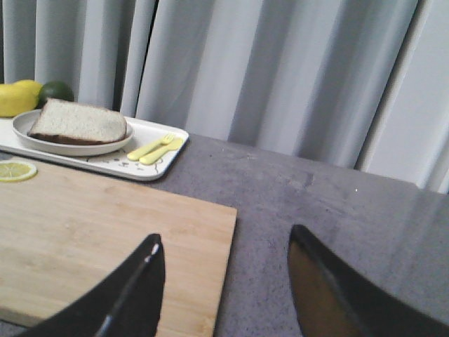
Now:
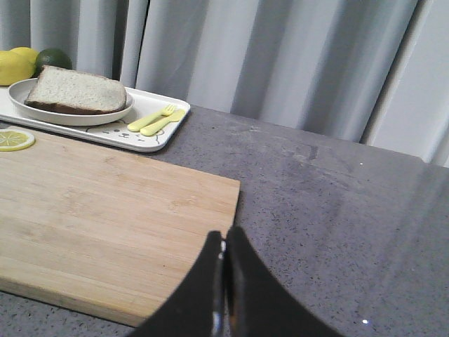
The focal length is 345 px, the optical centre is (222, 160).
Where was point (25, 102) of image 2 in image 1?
[28, 133]
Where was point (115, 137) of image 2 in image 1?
[115, 167]
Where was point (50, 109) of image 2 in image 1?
[52, 140]
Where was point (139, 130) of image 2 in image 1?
[138, 159]
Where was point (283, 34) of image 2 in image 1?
[277, 65]
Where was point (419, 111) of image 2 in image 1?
[411, 138]
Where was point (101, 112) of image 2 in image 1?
[102, 143]
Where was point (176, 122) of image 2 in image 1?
[175, 150]
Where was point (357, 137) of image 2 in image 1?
[352, 164]
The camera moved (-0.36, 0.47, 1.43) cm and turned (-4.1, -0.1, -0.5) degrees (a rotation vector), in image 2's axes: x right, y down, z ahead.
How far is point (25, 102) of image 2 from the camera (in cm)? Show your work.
In image 1: (28, 133)
Lens distortion: small
Without the rotation = (28, 133) rotated by (4.1, 0.1, 0.5) degrees = (28, 106)
Shift in y = 106 − 102 = 4 px, too small to triangulate
Estimated depth ≈ 51.0 cm
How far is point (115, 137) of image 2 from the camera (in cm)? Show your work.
In image 1: (115, 167)
Lens distortion: small
Without the rotation = (115, 167) rotated by (4.1, 0.1, 0.5) degrees = (116, 141)
Shift in y = 141 − 137 = 4 px, too small to triangulate
Estimated depth ≈ 53.7 cm
